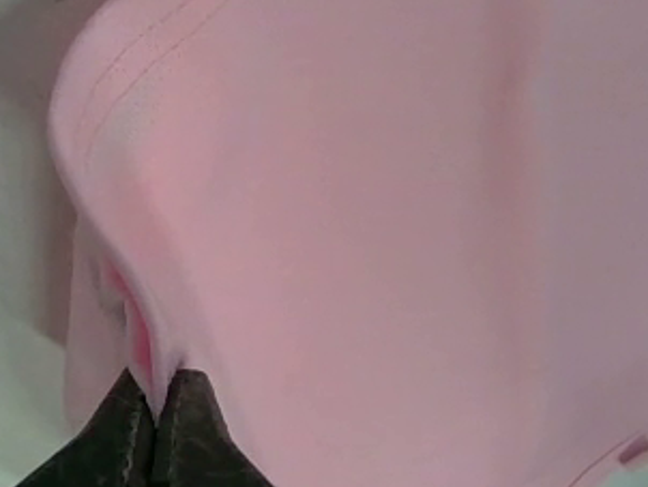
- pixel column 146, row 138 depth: 185 millimetres
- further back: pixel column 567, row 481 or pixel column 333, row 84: pixel column 567, row 481
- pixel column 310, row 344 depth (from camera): 282 millimetres
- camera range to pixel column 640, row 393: 518 millimetres
